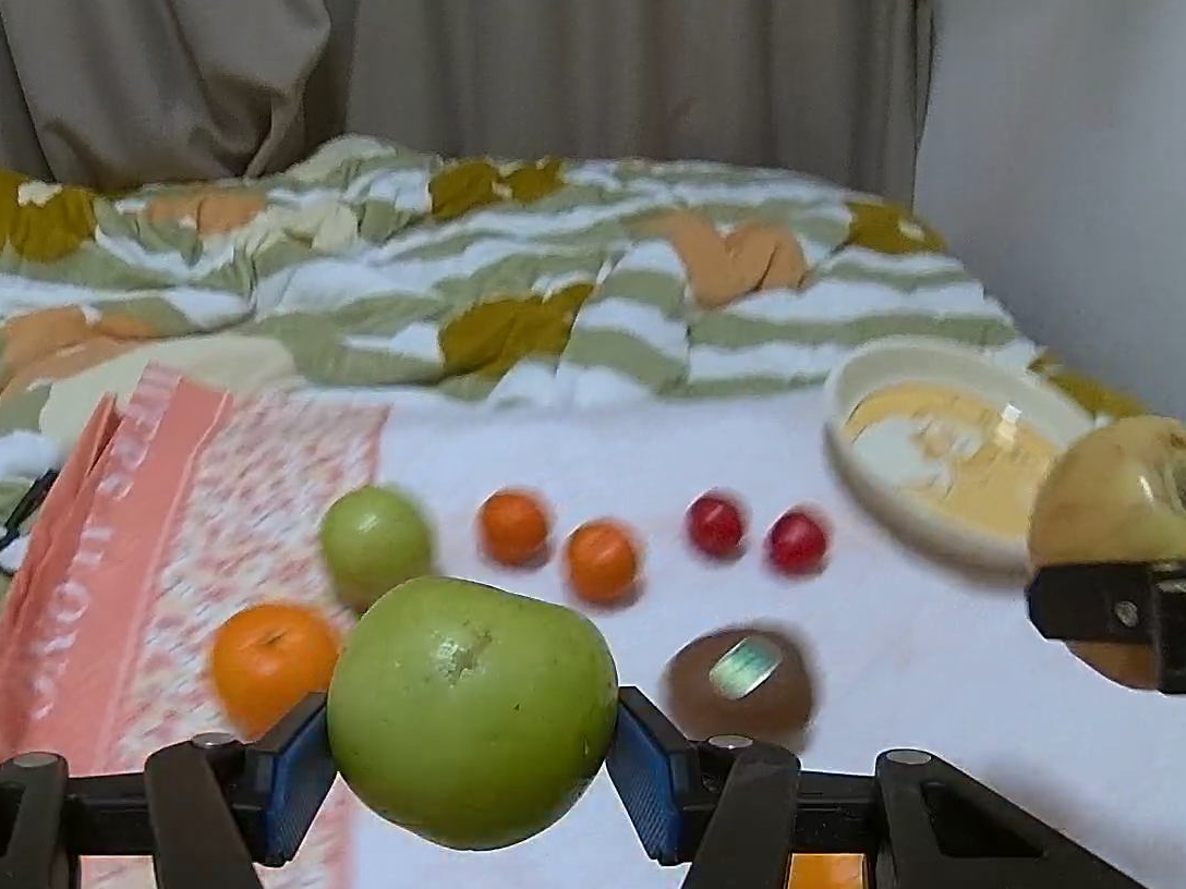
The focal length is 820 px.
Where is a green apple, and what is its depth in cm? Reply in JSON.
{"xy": [471, 701], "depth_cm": 12.1}
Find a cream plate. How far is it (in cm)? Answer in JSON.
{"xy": [949, 440], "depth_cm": 44.5}
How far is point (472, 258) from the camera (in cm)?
102.7
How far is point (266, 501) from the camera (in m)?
0.44
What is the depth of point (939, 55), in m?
1.10
